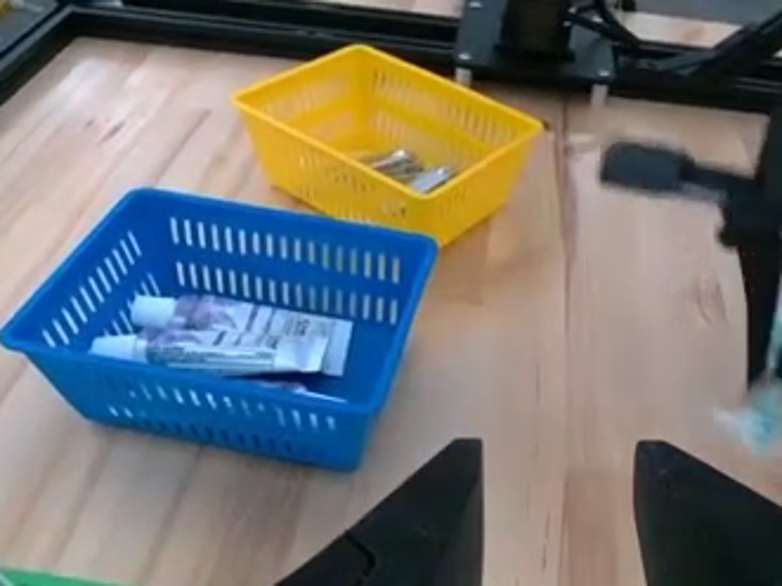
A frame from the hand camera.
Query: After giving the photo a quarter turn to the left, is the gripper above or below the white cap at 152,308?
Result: above
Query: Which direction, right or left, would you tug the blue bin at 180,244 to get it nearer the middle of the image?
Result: right
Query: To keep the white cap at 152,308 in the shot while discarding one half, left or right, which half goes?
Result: right
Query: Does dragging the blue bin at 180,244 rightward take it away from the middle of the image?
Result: no
